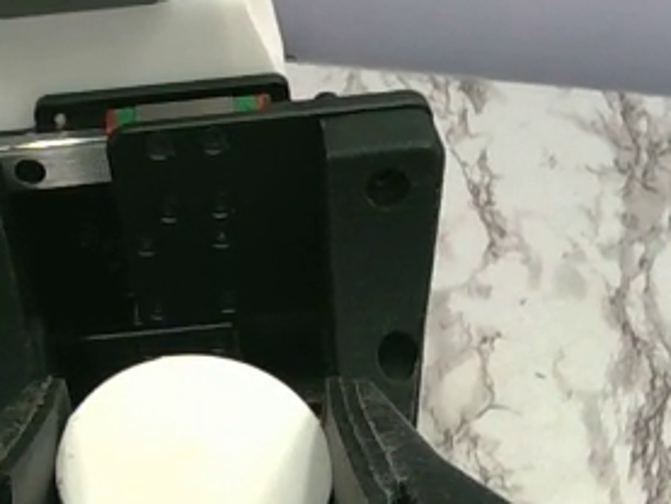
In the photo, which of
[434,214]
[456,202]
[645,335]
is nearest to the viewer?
[434,214]

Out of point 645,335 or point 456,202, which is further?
point 456,202

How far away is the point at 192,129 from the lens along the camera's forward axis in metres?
0.176

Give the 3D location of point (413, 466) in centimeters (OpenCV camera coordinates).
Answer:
(0.8, 2.4, 10.5)

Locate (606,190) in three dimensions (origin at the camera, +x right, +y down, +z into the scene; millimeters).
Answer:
(190, -43, 695)

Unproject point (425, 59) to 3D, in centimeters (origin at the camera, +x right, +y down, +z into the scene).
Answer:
(7.1, -15.7, 79.3)

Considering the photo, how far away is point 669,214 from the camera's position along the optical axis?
687 millimetres

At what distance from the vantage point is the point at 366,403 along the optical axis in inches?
5.10

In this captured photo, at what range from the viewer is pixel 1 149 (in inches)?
7.09

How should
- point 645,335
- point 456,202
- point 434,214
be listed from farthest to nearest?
point 456,202
point 645,335
point 434,214

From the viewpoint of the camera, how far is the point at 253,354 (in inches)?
8.37

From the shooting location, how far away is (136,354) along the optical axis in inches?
8.12

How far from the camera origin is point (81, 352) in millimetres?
204

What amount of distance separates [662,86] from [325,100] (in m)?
0.704

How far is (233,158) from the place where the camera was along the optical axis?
0.594 ft

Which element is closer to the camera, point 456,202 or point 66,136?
point 66,136

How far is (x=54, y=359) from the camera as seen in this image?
0.192m

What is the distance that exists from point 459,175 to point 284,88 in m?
0.508

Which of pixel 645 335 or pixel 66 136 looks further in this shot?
pixel 645 335

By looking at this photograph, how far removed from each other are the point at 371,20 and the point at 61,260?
60.4cm

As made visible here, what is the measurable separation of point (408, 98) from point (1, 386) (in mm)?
94

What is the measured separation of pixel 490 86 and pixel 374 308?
602 mm

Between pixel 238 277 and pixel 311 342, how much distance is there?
25mm
